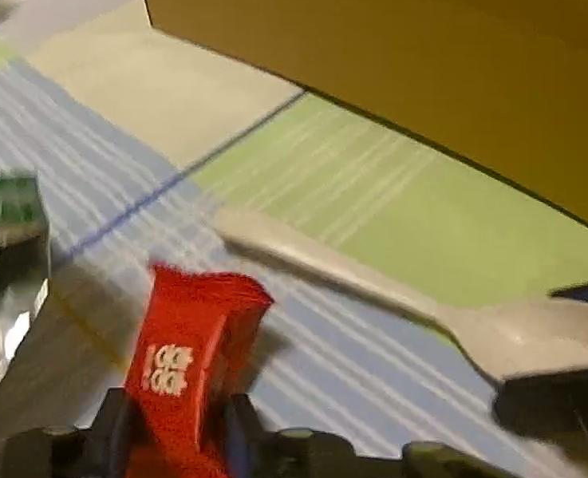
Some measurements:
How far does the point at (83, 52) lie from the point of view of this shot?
13.0 inches.
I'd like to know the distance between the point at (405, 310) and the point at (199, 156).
4.6 inches.
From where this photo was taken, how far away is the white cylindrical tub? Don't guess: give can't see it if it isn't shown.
can't see it
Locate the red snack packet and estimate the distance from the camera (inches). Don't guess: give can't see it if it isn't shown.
(195, 369), 5.6 inches
